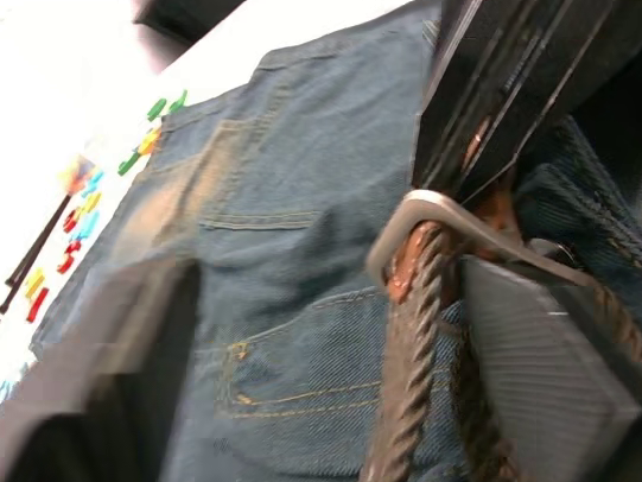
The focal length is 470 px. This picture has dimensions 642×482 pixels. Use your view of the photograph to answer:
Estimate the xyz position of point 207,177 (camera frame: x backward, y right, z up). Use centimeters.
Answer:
(-34.3, -8.5, 4.7)

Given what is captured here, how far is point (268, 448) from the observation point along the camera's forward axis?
0.555ft

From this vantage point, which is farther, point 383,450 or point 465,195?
point 465,195

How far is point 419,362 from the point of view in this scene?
0.091 metres

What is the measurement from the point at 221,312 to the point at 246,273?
0.078 ft

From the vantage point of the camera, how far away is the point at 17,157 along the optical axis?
0.657m

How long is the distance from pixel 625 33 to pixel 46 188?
2.469 ft

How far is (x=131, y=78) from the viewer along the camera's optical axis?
0.839 m

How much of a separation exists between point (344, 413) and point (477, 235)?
0.088 metres

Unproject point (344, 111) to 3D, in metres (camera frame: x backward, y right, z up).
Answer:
(-0.280, 0.014, 0.078)

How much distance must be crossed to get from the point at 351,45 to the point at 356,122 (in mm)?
89

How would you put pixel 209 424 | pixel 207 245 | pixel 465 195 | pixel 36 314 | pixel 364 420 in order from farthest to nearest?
pixel 36 314, pixel 207 245, pixel 209 424, pixel 364 420, pixel 465 195

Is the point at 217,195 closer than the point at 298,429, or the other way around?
the point at 298,429

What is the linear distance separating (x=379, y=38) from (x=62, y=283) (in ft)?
1.318

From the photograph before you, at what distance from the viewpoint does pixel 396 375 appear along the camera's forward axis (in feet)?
0.304

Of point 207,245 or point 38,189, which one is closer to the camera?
point 207,245

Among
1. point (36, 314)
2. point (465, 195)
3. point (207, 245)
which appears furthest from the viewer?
point (36, 314)

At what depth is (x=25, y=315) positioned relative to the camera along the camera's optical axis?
19.77 inches

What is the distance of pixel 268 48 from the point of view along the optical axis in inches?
17.92

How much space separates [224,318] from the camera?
0.233 m

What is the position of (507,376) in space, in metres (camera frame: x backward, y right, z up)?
(-0.080, 0.032, -0.023)

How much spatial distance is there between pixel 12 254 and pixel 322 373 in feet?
1.995

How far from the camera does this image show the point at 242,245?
0.260m
